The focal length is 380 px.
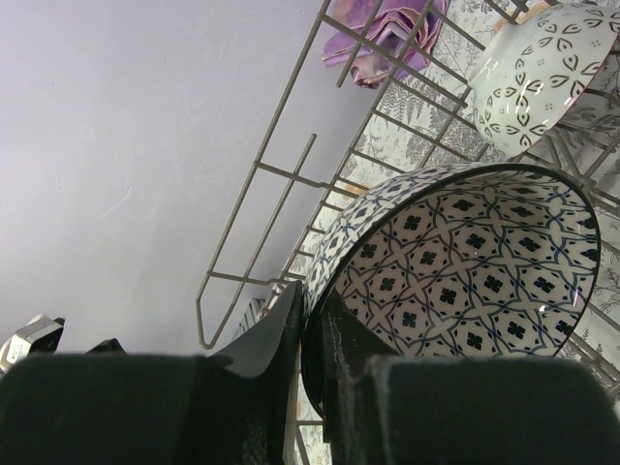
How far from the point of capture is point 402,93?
577mm

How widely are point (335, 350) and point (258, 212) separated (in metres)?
0.683

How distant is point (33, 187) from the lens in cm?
60.7

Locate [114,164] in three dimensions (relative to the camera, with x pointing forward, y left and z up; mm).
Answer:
(625, 330, 121)

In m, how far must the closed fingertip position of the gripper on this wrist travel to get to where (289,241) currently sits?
0.660

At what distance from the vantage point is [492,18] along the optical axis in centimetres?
45.9

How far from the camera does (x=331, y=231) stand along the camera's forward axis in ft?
0.443

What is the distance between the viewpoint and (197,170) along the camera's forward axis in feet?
2.202

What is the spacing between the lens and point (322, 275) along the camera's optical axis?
11.8 centimetres

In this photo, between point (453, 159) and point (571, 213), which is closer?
point (571, 213)

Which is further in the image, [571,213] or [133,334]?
[133,334]

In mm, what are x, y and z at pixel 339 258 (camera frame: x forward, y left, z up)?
(113, -8, -6)

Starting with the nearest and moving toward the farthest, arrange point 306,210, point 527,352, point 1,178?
1. point 527,352
2. point 1,178
3. point 306,210

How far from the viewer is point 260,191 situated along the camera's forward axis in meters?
0.726

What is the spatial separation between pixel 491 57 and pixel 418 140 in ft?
0.789

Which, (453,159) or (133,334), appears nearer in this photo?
(453,159)

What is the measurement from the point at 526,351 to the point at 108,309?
2.619 feet

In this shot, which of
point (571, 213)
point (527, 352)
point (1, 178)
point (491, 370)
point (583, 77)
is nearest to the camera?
point (491, 370)

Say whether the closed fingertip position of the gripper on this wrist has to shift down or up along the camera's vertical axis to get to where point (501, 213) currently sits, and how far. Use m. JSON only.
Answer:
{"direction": "up", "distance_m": 0.029}

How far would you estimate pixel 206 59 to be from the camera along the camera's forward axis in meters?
0.583

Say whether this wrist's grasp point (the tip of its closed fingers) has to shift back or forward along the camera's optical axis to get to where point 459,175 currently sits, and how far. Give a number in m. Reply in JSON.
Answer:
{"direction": "back", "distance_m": 0.033}

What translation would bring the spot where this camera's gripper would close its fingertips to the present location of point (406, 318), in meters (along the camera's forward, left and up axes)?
(0.032, -0.045, -0.020)

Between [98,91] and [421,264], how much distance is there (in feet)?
1.906

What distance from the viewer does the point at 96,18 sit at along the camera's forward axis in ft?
1.692

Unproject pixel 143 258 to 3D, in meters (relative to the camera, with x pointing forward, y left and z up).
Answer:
(0.731, 0.328, -0.041)

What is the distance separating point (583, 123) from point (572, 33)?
0.121 m

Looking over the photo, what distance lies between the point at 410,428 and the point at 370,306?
0.148 m
